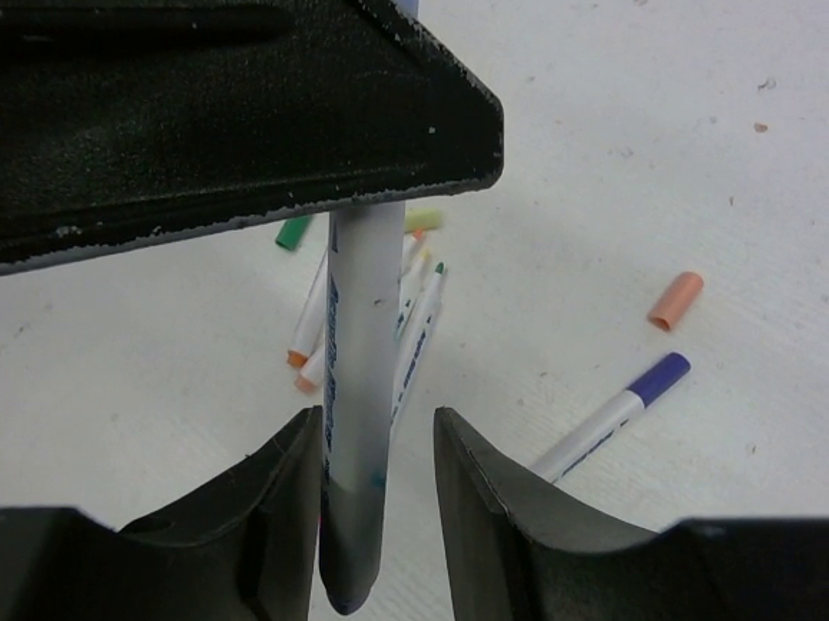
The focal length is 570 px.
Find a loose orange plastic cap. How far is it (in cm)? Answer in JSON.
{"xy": [677, 301], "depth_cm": 28.1}
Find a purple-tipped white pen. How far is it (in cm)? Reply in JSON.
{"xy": [614, 408], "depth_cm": 27.5}
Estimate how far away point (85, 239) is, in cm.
6.1
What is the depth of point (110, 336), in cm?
34.5
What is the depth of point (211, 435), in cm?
31.6
